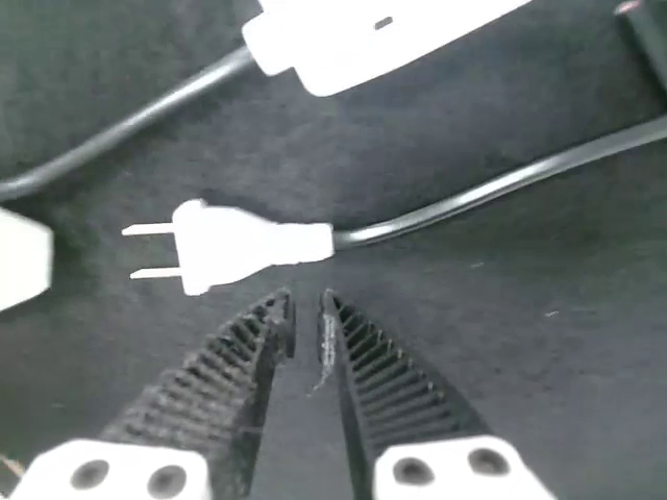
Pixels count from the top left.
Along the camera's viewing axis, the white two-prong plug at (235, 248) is 13 cm out.
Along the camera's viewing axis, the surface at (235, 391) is 9 cm out.
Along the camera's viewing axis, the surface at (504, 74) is 11 cm out.
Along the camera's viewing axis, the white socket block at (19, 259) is 14 cm out.
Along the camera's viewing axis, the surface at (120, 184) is 13 cm out.
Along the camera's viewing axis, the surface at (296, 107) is 12 cm out.
